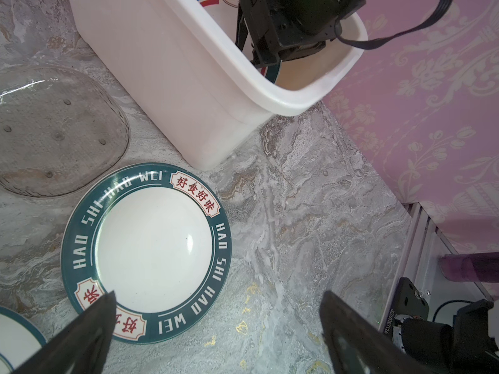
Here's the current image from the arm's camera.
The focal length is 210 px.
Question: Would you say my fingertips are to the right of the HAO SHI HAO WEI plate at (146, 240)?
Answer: Yes.

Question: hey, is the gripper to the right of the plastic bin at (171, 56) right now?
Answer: Yes.

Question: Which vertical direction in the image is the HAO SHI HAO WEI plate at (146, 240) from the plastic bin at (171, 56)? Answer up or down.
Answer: down

